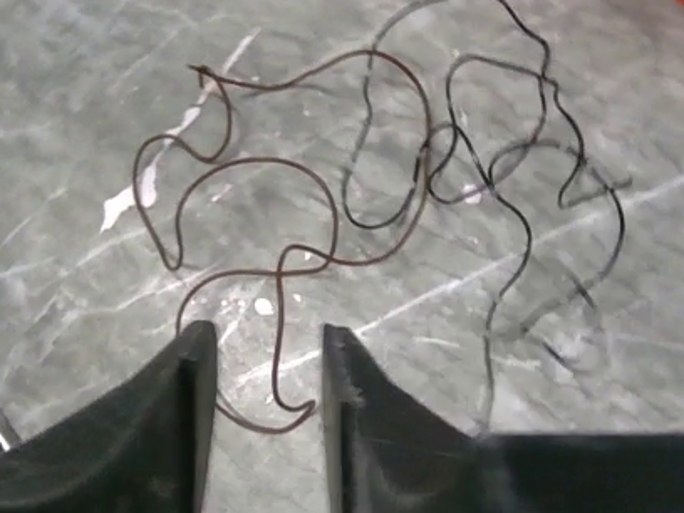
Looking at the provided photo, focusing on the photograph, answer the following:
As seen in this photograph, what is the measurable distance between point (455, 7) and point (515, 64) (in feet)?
0.109

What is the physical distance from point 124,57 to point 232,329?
137mm

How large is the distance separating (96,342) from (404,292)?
5.74 inches

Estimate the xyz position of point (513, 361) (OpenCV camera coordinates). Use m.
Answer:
(0.061, 0.038, 0.267)

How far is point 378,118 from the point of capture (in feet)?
0.948

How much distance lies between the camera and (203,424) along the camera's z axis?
0.122 m

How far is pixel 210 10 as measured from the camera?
1.039ft

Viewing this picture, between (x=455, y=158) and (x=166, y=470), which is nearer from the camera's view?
(x=166, y=470)

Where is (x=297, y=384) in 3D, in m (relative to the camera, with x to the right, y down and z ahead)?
(-0.018, 0.052, 0.294)

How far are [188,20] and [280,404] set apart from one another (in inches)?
6.82

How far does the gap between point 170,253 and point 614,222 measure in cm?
18.0

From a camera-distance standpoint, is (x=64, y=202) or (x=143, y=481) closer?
(x=143, y=481)

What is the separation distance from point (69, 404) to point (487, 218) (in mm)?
206

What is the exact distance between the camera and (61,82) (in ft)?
1.121

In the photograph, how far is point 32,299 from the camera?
0.340m

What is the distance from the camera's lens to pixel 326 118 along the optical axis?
29.6 centimetres

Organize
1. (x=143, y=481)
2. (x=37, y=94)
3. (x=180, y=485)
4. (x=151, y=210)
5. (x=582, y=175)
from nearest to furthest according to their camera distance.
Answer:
(x=143, y=481) → (x=180, y=485) → (x=582, y=175) → (x=151, y=210) → (x=37, y=94)

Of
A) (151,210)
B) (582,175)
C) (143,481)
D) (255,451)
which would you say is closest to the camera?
(143,481)

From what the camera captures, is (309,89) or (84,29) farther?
(84,29)

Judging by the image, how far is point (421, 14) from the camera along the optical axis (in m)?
0.285

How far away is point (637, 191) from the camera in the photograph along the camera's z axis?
25.7cm

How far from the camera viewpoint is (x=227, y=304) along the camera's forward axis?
1.004ft

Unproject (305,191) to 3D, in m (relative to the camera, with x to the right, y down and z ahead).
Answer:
(-0.015, -0.026, 0.297)
